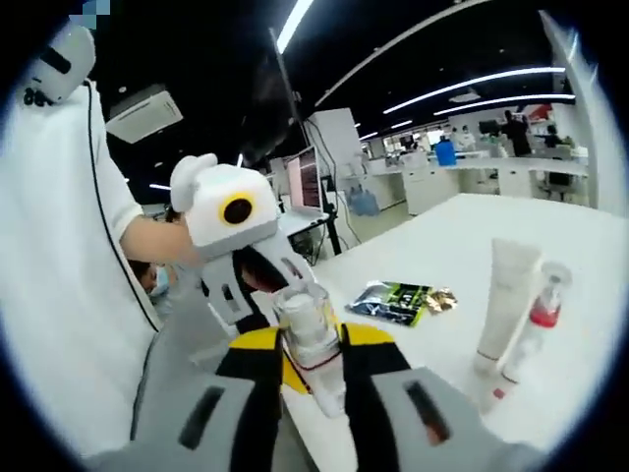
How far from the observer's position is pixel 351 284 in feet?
1.623

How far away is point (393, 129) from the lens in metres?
4.879

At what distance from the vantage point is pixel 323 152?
4.445 m

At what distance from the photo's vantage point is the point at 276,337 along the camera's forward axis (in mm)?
93

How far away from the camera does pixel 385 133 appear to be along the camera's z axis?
5.042 meters

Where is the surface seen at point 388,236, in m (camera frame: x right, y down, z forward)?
(0.274, 0.006, 0.711)

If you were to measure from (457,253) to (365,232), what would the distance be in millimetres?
2442

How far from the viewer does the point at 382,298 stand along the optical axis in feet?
1.309

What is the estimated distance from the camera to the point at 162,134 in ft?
8.549

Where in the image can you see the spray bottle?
(536, 324)

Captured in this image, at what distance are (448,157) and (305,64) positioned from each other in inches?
99.91

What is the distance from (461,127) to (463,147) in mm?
551

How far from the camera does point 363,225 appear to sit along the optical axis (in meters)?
3.183

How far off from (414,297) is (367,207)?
10.938 ft

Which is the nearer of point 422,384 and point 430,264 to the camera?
point 422,384

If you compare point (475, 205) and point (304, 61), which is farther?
point (304, 61)

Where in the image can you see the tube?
(506, 300)

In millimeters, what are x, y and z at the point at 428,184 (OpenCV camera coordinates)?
(1564, -686, 2433)

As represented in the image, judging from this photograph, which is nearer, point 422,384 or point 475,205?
point 422,384
